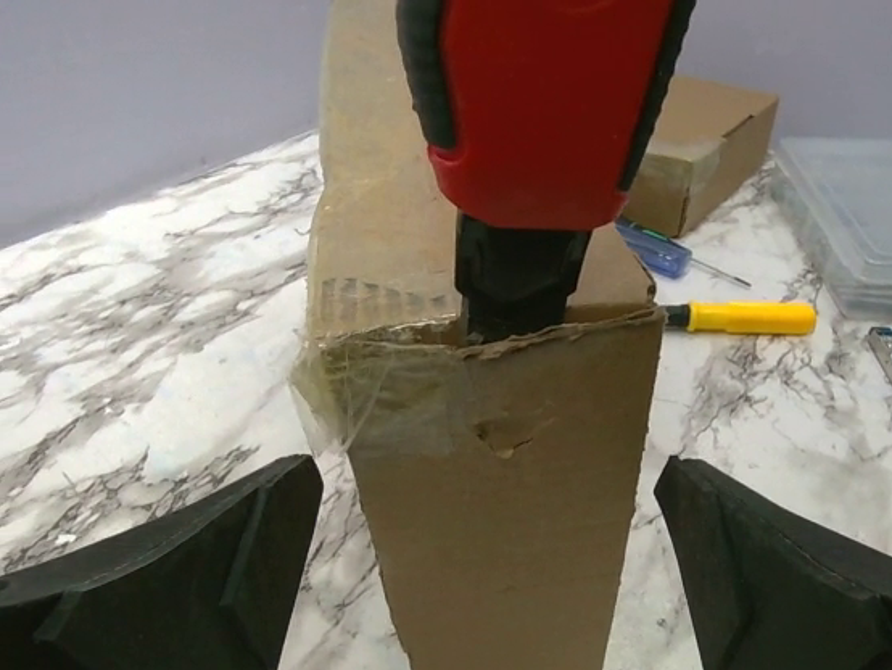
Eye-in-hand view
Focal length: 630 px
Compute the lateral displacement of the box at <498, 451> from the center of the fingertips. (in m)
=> Right by 0.003 metres.
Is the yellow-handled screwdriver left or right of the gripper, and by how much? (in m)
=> Right by 0.151 metres.
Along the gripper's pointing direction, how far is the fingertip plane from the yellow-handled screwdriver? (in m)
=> 0.209 metres.
